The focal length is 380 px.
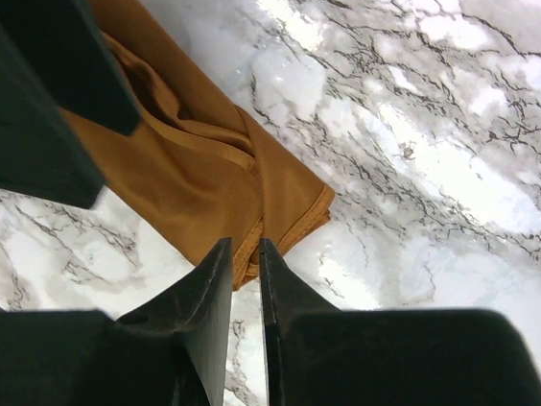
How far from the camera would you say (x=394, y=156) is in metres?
0.206

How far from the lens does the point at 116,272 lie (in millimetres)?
249

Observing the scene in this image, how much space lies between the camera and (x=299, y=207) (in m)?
0.201

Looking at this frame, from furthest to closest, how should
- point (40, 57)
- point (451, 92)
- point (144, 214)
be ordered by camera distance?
point (144, 214)
point (451, 92)
point (40, 57)

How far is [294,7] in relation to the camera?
0.630ft

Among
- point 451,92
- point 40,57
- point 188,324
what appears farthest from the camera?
point 451,92

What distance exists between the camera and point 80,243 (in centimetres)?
24.6

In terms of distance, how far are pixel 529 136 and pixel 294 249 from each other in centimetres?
13.9

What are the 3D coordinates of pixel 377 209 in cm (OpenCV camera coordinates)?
(6.1, 0.4, 21.5)

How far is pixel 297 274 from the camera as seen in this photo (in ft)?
0.762

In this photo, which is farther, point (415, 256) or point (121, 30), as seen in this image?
point (415, 256)

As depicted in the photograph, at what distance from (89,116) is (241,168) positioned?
0.081m

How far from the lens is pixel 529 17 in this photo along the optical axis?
181mm

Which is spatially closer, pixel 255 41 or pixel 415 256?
pixel 255 41

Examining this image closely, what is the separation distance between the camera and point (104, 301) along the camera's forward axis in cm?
25.7

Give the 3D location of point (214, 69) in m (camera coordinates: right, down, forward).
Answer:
(-0.031, -0.073, 0.205)

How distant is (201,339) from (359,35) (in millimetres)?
173

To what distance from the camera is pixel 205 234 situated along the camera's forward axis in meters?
0.216

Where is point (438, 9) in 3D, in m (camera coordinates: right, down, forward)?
(0.083, -0.095, 0.184)

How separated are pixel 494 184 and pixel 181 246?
0.581 ft

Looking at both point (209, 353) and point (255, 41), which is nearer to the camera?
point (209, 353)

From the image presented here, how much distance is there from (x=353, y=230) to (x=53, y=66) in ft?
0.551

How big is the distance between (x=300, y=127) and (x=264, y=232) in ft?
0.201
